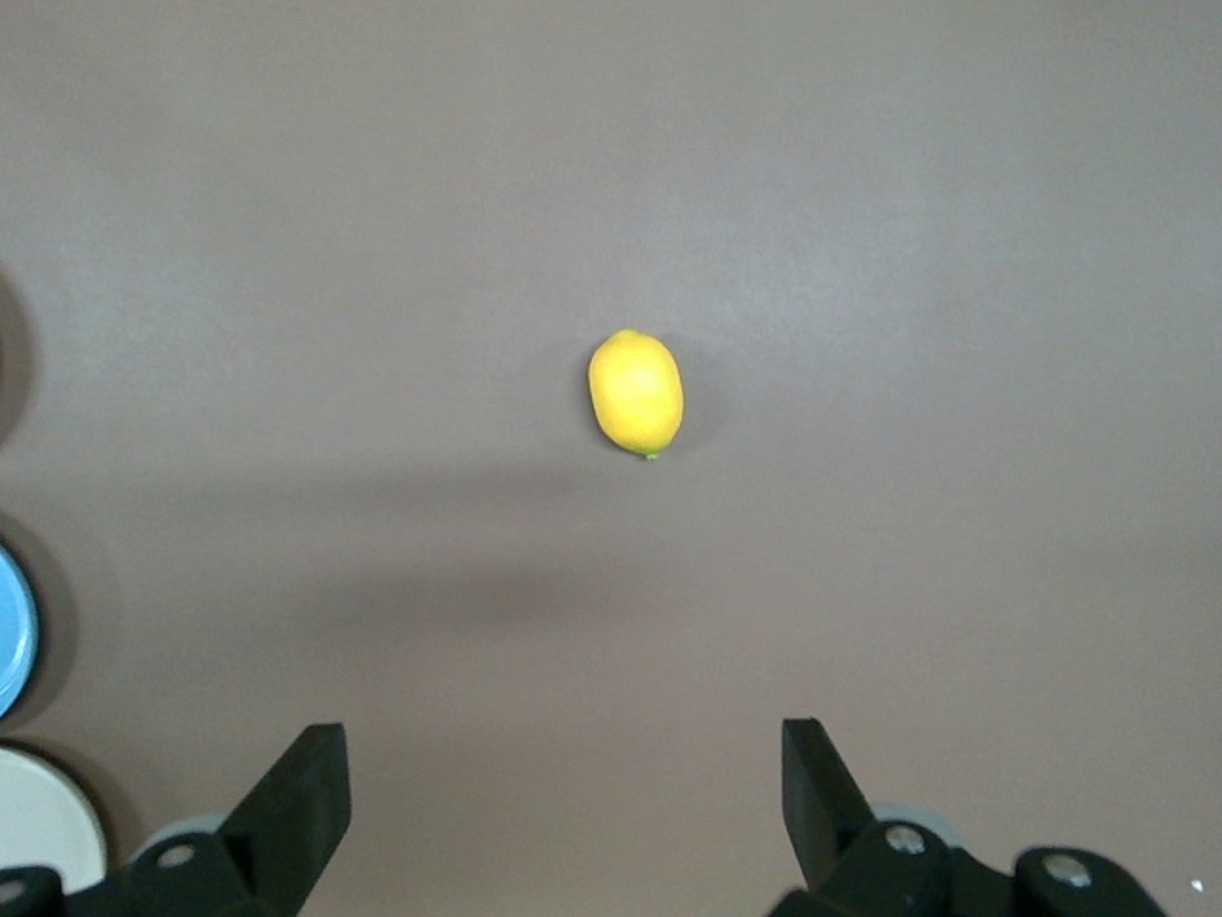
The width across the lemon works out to 2.3 inches.
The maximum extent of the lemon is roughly 3.4 inches.
